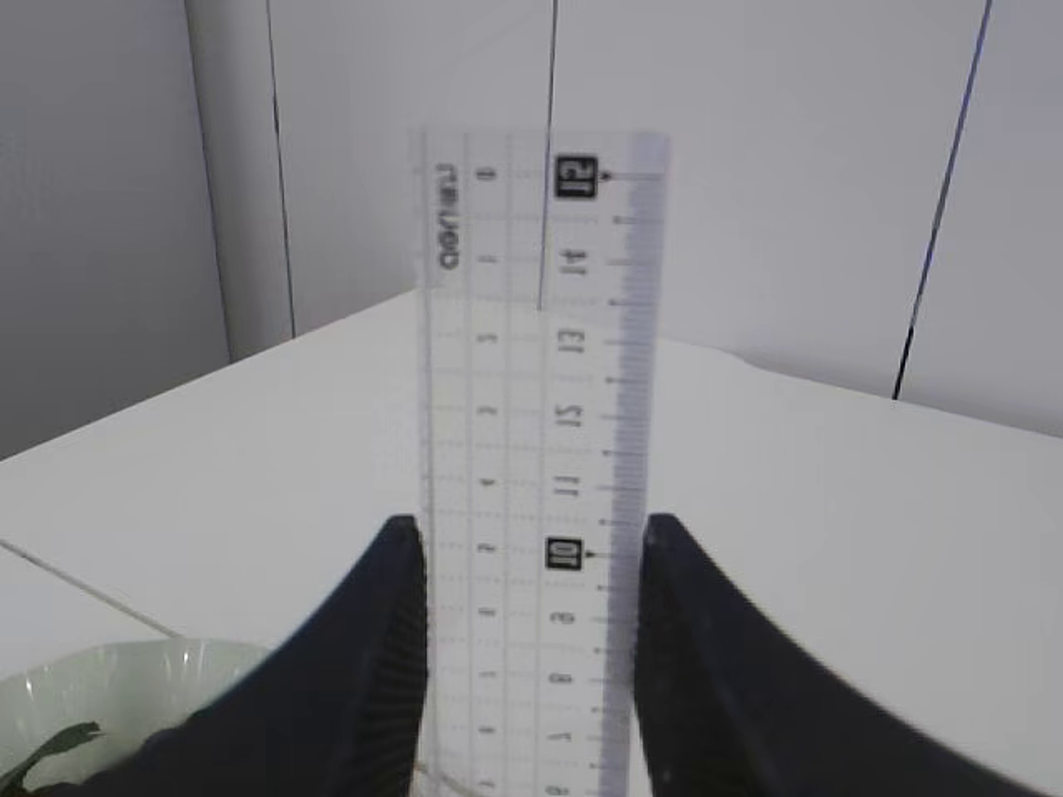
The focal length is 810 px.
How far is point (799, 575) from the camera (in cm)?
51.3
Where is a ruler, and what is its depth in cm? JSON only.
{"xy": [540, 417], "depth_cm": 11.0}
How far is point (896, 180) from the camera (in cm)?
73.5
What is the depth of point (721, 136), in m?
0.79
